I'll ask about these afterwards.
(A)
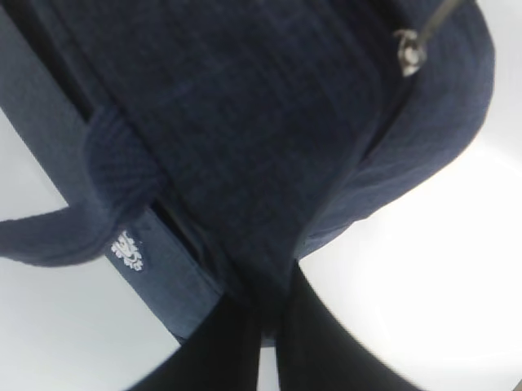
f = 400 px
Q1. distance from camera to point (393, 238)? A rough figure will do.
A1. about 30 centimetres

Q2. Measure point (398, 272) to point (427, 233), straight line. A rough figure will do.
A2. about 4 centimetres

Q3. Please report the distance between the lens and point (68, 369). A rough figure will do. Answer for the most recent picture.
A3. about 23 centimetres

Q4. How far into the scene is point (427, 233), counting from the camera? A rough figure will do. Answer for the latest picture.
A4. about 31 centimetres

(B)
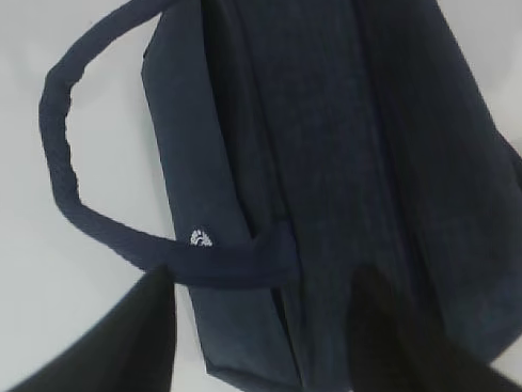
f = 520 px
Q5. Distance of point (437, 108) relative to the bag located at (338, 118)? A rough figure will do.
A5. about 5 centimetres

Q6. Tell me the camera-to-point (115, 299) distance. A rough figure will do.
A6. about 33 centimetres

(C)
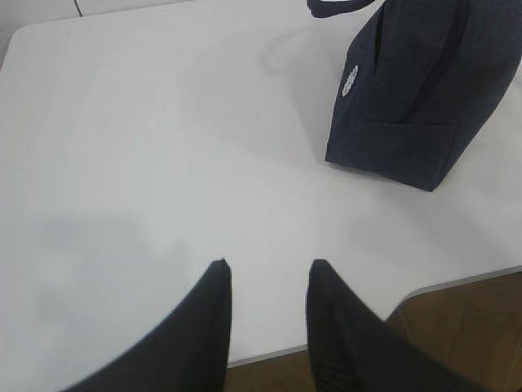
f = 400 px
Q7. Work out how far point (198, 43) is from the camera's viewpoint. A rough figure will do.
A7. about 61 centimetres

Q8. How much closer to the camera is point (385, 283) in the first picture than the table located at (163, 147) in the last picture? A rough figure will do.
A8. 19 centimetres

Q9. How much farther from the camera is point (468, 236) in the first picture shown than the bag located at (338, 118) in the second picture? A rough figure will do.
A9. 13 centimetres

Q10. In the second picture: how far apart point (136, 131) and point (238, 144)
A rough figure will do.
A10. about 17 centimetres

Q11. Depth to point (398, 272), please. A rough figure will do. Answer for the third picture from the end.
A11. about 30 centimetres

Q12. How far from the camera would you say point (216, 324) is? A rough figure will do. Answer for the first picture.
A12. about 8 centimetres

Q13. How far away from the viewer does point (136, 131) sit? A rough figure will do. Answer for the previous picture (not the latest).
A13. about 36 centimetres

